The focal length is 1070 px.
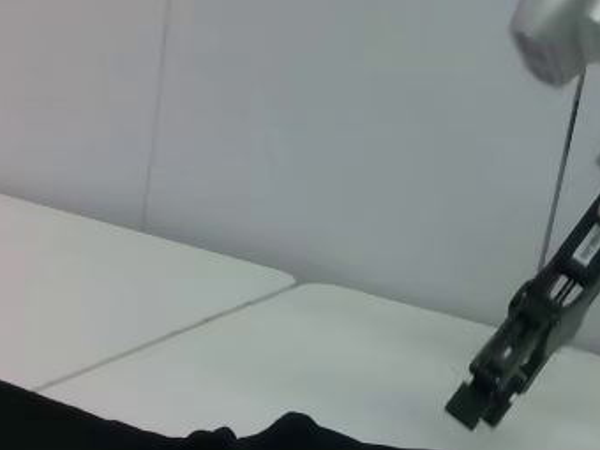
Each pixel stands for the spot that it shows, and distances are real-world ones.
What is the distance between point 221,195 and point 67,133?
0.160 m

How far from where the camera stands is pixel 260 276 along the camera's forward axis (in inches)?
35.22

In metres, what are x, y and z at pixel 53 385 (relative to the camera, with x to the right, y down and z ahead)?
(-0.139, 0.091, 0.614)

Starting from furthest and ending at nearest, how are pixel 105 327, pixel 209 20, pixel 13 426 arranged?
pixel 209 20, pixel 105 327, pixel 13 426

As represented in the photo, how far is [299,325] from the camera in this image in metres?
0.780

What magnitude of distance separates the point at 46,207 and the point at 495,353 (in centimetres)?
59.0

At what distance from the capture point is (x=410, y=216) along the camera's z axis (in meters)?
0.882

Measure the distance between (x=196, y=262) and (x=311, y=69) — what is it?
7.38 inches

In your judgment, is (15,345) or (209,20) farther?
(209,20)

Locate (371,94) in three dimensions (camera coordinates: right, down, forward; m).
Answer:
(0.059, -0.107, 0.881)

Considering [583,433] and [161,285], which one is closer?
[583,433]

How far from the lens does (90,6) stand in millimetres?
966

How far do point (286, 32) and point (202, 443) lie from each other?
0.448 m

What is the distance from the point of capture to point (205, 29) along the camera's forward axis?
929mm

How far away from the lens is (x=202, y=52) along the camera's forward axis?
93.4 cm

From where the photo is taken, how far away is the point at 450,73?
33.55 inches

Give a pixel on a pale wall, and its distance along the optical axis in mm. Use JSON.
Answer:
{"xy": [242, 39], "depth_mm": 918}

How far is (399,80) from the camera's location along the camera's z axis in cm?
87.0
